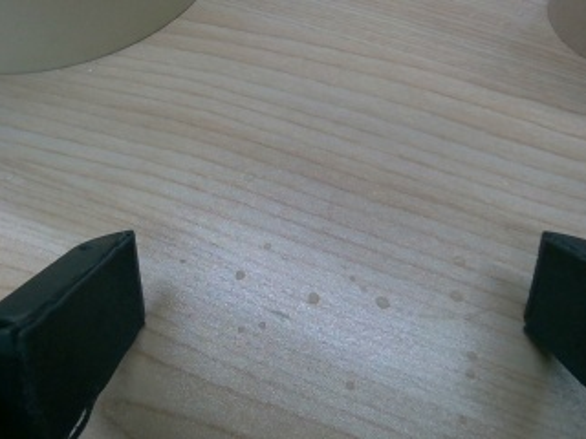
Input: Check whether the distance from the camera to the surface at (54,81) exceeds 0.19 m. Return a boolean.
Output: False
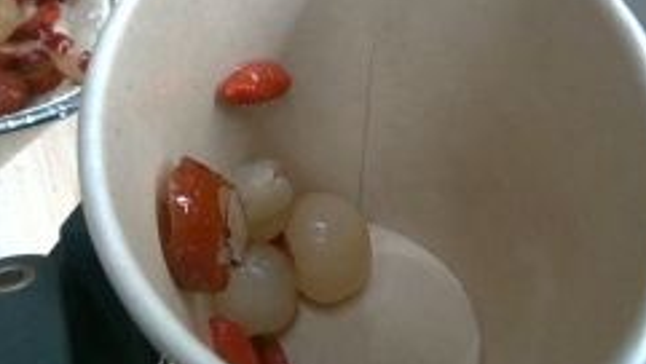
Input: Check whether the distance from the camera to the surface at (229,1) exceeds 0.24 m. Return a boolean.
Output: False
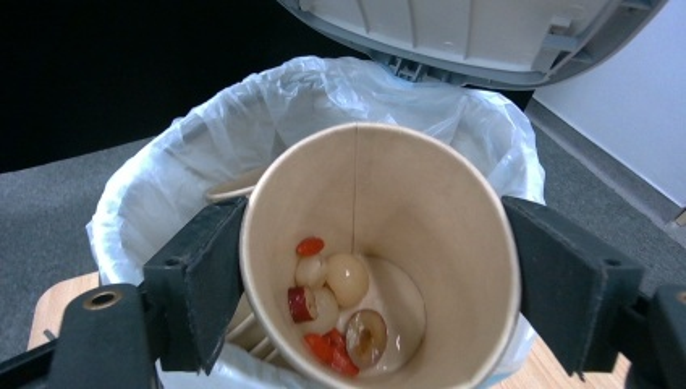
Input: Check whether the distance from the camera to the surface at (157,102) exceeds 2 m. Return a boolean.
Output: False
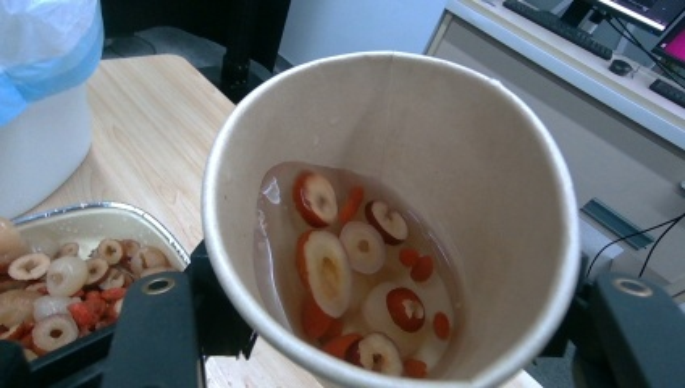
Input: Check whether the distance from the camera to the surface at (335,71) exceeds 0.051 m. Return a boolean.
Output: True
